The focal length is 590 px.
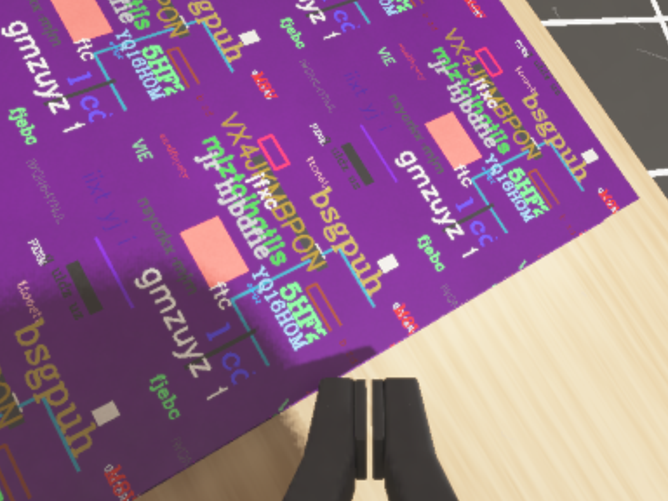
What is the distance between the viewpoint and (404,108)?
0.156 m

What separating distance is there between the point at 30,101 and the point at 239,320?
6.9cm

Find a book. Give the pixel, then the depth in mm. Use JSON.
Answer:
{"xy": [199, 206], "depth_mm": 137}

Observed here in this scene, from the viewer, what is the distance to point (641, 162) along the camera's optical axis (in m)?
0.186

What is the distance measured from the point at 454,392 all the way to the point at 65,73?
12.3 cm

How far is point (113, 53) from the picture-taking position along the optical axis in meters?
0.146

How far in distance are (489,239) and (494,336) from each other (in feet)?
0.093

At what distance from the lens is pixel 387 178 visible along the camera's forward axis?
5.82 inches

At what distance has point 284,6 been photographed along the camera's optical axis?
16.0 cm

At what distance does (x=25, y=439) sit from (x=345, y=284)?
0.072 m

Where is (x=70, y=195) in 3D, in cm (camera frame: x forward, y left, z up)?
(13.2, 5.8, 1.2)

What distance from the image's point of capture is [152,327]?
0.126 metres

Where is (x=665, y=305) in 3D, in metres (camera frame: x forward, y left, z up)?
(0.170, -0.099, -0.016)

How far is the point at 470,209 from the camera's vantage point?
149 millimetres

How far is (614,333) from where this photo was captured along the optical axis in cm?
16.4

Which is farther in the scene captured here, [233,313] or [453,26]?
[453,26]
